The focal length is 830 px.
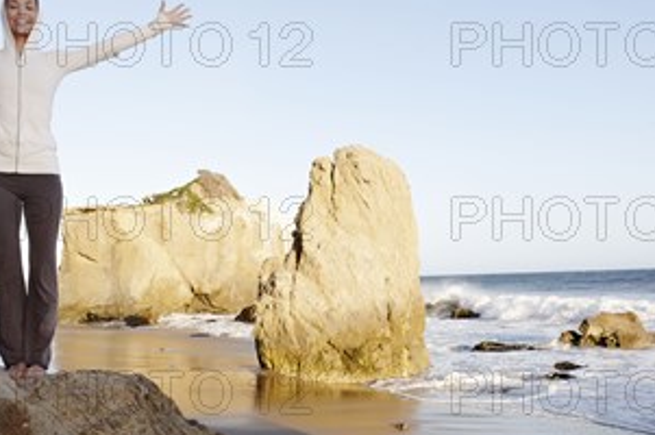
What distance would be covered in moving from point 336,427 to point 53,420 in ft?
16.9

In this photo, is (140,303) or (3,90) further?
(140,303)

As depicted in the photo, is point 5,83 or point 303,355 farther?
point 303,355

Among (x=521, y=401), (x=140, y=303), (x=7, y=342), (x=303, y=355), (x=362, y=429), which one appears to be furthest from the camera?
(x=140, y=303)

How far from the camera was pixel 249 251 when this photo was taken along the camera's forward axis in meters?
33.5

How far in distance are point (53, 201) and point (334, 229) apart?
9116 millimetres

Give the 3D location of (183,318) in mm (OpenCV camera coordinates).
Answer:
(-5229, 3683, 29601)

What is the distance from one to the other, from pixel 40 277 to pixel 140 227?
27516 mm

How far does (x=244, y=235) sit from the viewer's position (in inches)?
1331

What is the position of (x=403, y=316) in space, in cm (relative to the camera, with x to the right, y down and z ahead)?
(117, 156, 1310)

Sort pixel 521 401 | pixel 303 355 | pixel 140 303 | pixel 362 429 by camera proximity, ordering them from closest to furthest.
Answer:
pixel 362 429
pixel 521 401
pixel 303 355
pixel 140 303

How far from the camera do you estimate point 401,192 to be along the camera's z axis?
46.6 feet

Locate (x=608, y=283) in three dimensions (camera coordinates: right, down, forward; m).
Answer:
(23.13, 5.68, 72.07)

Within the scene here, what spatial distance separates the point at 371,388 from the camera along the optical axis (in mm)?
11418

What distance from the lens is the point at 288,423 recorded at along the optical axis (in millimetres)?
8443

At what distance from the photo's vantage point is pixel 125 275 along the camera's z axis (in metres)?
30.3

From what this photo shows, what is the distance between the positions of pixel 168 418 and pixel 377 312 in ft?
29.8

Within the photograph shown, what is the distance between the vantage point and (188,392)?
418 inches

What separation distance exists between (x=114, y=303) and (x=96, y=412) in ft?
89.1

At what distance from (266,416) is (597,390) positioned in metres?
4.75

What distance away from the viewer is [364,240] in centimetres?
1342

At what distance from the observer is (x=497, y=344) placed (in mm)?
17761
